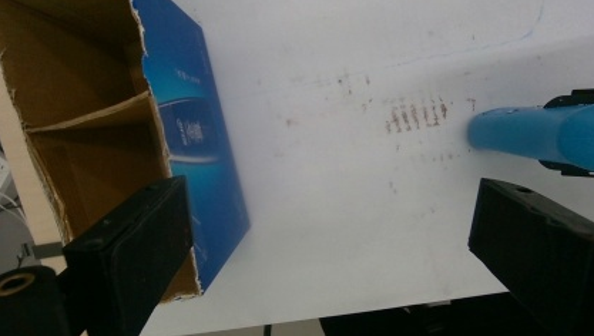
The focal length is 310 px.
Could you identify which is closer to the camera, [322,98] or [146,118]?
[146,118]

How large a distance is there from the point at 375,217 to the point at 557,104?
0.21 metres

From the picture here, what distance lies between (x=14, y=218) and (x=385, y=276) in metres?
0.53

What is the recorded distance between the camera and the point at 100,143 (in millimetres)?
287

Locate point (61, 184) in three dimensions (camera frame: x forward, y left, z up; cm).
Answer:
(23.7, 18.0, -1.3)

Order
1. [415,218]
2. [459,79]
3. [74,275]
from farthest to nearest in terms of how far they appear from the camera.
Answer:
[415,218] → [459,79] → [74,275]

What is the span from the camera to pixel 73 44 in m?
0.28

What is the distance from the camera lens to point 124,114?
0.25 m

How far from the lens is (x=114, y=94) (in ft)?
1.09

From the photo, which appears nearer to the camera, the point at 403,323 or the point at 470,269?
the point at 470,269

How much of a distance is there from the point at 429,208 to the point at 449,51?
0.604 feet

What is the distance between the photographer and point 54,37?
0.26 meters

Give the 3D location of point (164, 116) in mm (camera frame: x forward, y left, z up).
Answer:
(221, 94, 37)

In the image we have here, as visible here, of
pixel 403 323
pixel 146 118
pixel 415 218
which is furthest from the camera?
pixel 403 323

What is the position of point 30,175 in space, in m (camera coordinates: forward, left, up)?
(0.419, 0.361, -0.011)

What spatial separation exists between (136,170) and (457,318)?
635 mm

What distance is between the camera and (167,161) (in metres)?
0.21

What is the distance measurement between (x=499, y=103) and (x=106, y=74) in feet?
1.43

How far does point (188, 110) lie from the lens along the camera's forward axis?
0.27 metres

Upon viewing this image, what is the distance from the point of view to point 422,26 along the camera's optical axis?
34.5 cm

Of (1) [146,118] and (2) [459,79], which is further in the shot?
(2) [459,79]

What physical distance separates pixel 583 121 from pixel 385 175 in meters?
0.19

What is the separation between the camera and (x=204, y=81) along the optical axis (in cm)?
32.8
